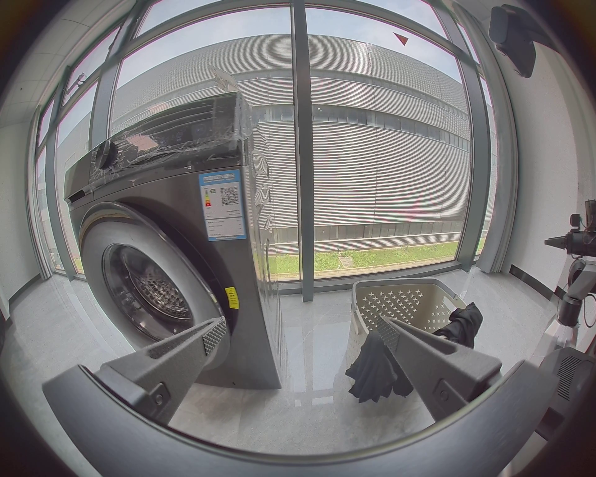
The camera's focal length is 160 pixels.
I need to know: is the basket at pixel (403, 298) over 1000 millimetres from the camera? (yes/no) No
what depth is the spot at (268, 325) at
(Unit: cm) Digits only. 35.3
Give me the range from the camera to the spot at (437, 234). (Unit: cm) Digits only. 105.4
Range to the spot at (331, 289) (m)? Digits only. 1.032
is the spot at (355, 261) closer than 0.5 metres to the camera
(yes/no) No
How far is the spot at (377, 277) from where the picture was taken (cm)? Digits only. 106.6
